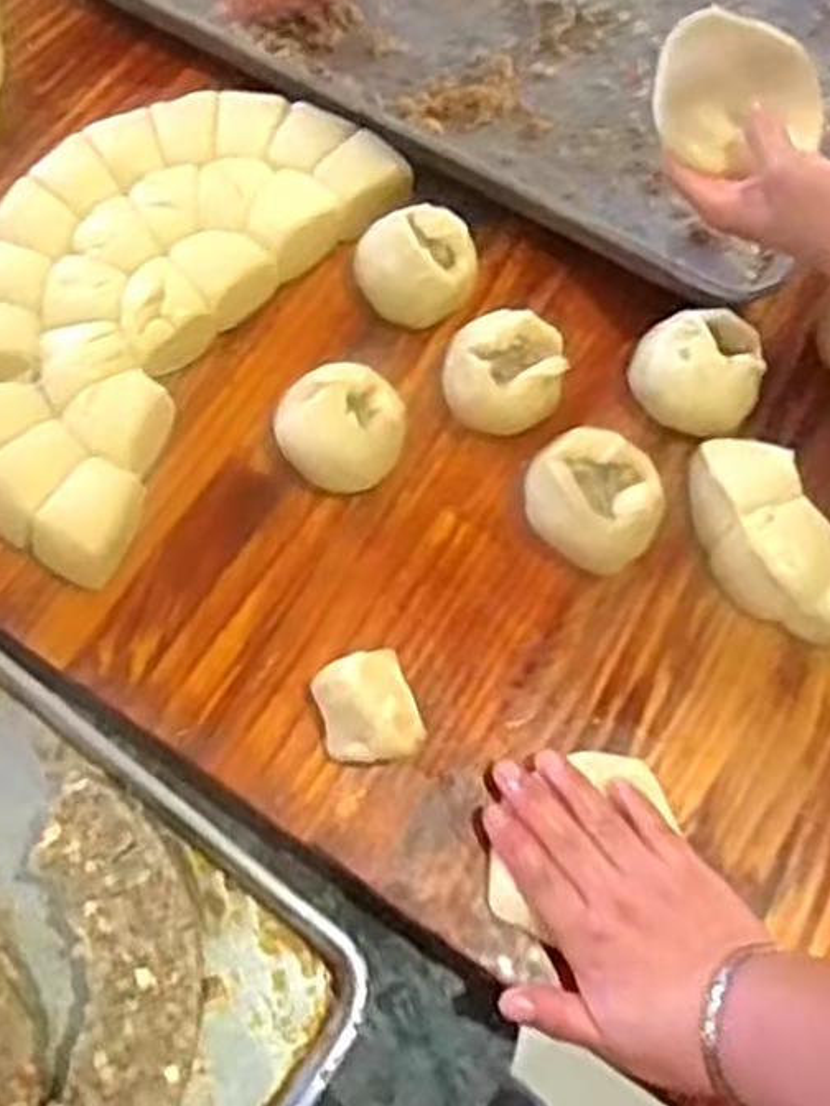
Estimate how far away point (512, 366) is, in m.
0.68
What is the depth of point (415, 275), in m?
0.71
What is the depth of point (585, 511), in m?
0.65
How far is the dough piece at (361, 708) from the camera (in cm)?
63.5
